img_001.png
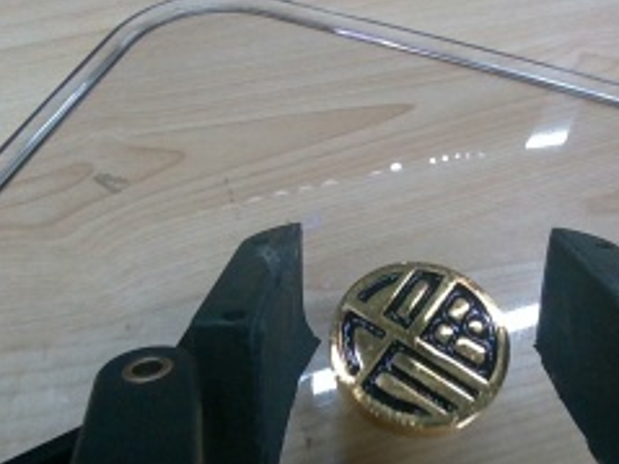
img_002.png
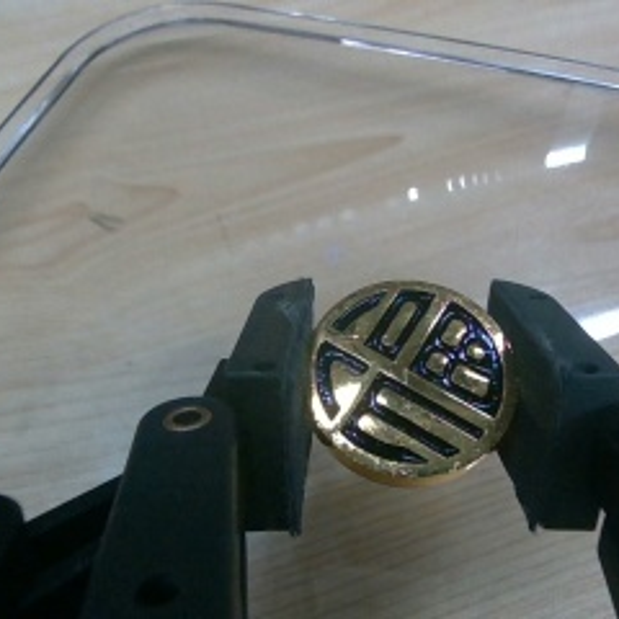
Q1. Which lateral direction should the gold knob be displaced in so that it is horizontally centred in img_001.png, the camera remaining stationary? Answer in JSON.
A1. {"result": "left"}

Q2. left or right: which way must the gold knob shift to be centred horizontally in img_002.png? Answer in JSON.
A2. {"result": "left"}

